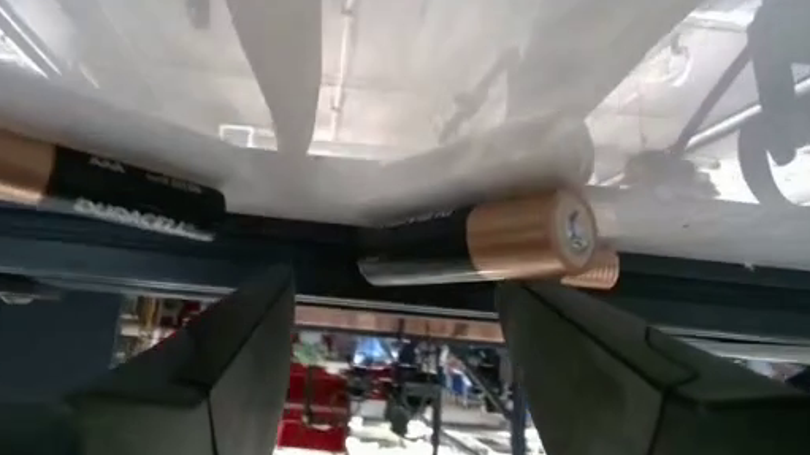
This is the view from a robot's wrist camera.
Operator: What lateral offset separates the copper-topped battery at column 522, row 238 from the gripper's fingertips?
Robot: 2 cm to the right
